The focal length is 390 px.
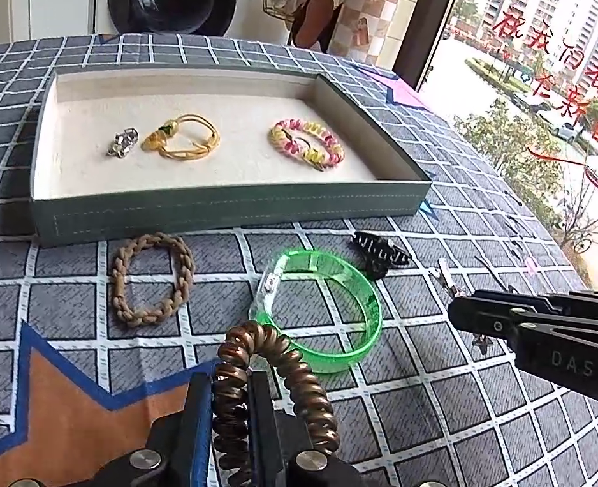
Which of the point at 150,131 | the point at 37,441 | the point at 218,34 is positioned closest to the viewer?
the point at 37,441

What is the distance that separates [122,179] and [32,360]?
0.146 metres

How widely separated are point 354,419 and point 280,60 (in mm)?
510

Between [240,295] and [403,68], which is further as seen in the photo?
[403,68]

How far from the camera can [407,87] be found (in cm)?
63.5

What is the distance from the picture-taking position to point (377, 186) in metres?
0.281

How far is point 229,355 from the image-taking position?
0.116 m

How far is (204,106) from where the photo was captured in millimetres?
364

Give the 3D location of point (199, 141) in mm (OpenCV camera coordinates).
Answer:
(-80, -86, 311)

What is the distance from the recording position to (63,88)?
1.011 feet

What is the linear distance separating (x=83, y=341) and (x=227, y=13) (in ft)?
4.316

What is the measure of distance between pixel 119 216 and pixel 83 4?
1453mm

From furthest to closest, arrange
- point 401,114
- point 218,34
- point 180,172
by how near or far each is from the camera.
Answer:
point 218,34
point 401,114
point 180,172

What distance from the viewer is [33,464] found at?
0.380ft

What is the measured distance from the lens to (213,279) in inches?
8.52

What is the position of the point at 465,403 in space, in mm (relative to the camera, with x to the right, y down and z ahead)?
(103, 91, 208)

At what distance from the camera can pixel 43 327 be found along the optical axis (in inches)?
6.37

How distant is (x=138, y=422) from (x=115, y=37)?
54.1 centimetres

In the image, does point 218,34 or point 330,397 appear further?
point 218,34

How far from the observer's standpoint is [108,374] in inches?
6.25

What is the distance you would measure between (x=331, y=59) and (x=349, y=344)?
0.546 meters

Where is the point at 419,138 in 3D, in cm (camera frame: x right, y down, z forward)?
(15.1, -13.0, 45.9)

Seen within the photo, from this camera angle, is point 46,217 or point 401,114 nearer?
point 46,217
